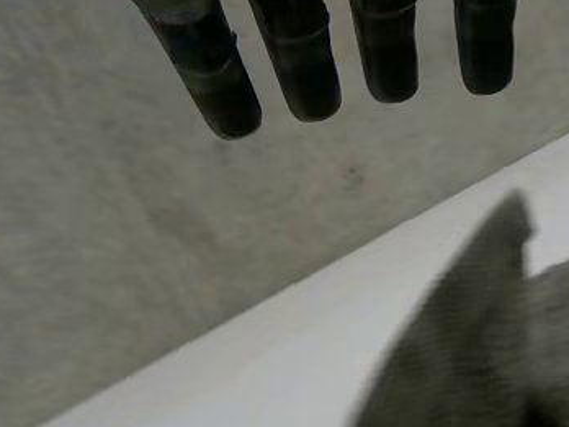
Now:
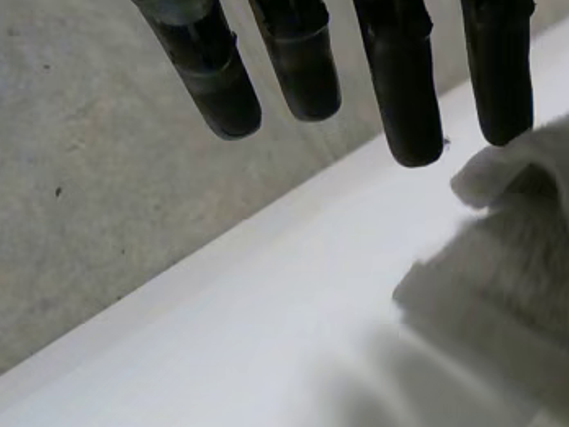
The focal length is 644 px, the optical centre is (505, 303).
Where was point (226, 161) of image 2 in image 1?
[85, 333]
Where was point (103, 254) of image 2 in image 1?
out of view
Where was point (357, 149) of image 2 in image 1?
[232, 318]
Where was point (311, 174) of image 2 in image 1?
[180, 343]
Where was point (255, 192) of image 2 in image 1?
[116, 362]
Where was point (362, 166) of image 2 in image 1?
[231, 344]
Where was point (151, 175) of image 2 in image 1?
out of view
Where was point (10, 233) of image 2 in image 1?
out of view
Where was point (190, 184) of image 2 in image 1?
[41, 355]
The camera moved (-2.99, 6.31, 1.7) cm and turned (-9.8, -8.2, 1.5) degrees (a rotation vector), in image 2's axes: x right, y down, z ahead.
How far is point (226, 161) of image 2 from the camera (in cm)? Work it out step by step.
Match in image 1: (85, 333)
Lens distortion: small
Corrected for the turn = (85, 333) rotated by (9.8, 8.2, -1.5) degrees = (204, 233)
Parallax in y = 233 - 161 = 72 px
Pixels from centre = 233 - 303 = -70 px
Depth = (focal length * move down - pixels from centre * move ahead) / parallax = (644 * 6.31 - (-70) * 1.7) / 72 = (4063.64 - (-119)) / 72 = 4182.64 / 72 = 58.1 cm
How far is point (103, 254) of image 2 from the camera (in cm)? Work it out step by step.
Match in image 1: out of view, so can't triangulate
Depth ~ 55.1 cm
